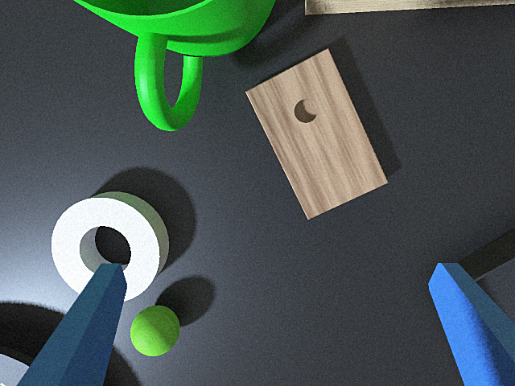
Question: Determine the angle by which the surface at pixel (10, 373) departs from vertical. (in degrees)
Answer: 90 deg

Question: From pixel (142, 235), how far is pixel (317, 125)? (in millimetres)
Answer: 120 mm

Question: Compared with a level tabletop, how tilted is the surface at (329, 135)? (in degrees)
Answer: 0 deg

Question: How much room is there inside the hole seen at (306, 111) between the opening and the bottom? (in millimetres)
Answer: 5 mm

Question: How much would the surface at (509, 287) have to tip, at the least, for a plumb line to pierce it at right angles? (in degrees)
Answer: 0 deg

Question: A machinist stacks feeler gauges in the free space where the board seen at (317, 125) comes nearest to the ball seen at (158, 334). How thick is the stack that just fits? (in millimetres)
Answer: 104 mm

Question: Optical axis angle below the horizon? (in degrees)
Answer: 79 deg

